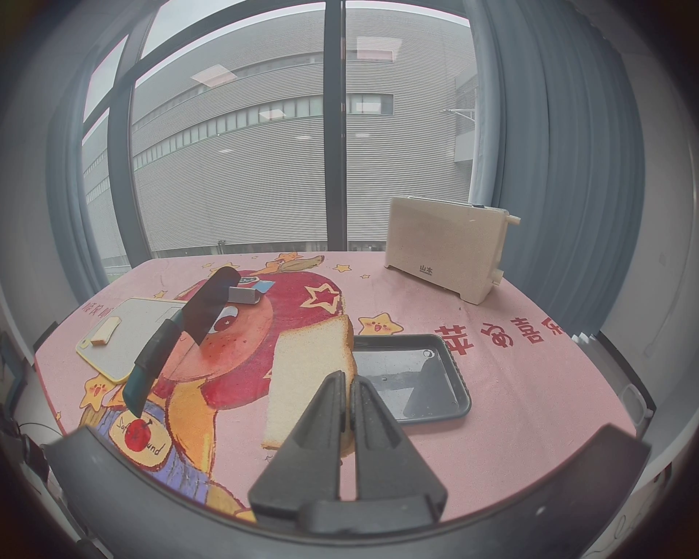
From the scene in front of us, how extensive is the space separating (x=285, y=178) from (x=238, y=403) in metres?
0.914

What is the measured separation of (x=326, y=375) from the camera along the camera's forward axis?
9.1cm

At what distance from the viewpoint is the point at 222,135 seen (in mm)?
688

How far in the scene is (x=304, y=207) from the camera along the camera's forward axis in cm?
88.0

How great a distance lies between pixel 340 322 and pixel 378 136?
2.775ft

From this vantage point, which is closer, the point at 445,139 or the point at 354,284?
the point at 354,284

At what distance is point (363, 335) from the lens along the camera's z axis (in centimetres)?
22.8

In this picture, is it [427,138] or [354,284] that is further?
[427,138]

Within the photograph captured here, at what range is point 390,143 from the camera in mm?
683

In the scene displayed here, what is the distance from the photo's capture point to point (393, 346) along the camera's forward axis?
0.729 feet

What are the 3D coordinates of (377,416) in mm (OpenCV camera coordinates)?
(11, 52, 62)

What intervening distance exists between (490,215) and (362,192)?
63.3 cm

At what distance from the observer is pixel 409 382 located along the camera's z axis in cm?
17.8

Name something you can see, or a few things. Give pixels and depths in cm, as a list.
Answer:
- bread slice (308, 375): 9.4 cm
- cream toaster (446, 248): 31.1 cm
- knife (175, 331): 16.4 cm
- dark grey plate (437, 383): 17.3 cm

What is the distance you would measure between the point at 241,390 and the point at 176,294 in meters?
0.325

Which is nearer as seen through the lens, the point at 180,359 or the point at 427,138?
the point at 180,359

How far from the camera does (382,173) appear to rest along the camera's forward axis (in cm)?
74.5

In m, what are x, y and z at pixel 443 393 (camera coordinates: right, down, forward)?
(0.095, 0.114, 0.160)
